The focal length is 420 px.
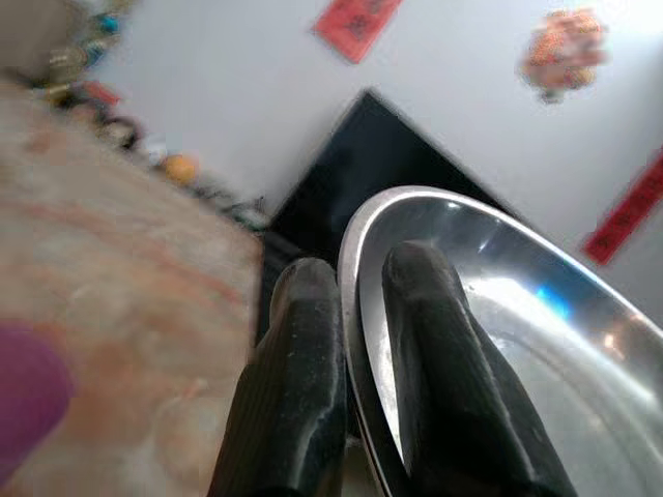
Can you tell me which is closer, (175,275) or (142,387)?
(142,387)

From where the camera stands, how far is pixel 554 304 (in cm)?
20.8

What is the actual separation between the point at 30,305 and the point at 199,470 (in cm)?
18.2

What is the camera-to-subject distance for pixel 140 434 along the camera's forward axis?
0.280 meters

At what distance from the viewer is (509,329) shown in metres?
0.198

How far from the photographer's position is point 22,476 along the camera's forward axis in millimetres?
213

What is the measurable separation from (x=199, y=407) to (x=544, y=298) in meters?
0.272

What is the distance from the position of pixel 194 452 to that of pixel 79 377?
9.5 cm

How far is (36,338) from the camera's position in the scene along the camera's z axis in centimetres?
29.7

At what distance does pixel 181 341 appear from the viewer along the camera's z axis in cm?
41.0

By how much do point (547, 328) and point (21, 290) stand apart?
37.5cm

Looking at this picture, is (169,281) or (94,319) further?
(169,281)

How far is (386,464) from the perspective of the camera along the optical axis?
6.7 centimetres

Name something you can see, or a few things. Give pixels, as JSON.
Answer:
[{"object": "red paper decoration", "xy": [357, 22]}]

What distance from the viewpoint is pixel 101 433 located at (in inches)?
10.30

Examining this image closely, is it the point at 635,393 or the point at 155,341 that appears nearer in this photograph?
the point at 635,393

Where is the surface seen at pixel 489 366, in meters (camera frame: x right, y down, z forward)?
(0.023, 0.017, 0.062)

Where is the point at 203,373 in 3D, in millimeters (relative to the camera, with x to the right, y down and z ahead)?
(-121, 113, 386)
